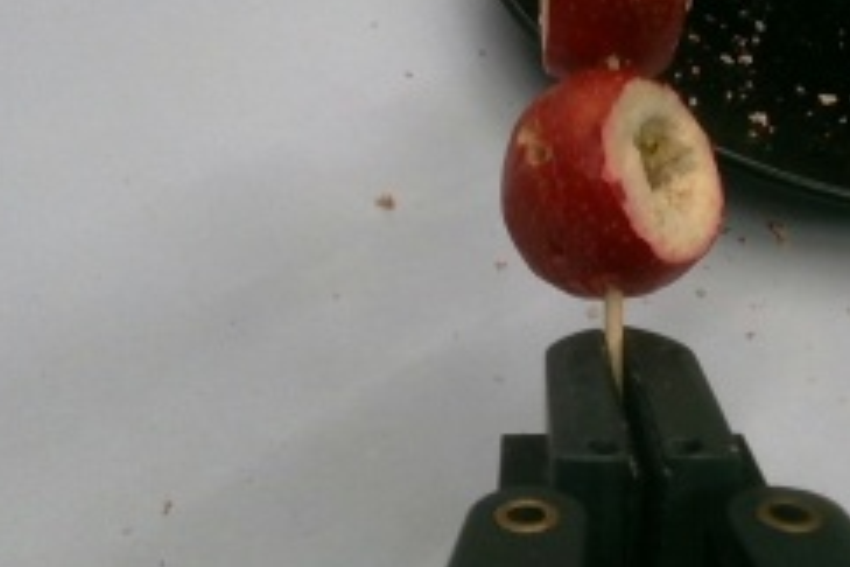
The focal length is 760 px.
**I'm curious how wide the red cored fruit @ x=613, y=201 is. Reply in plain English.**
The red cored fruit @ x=613, y=201 is roughly 26 mm across.

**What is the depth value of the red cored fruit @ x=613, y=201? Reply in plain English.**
The red cored fruit @ x=613, y=201 is at a depth of 86 mm.

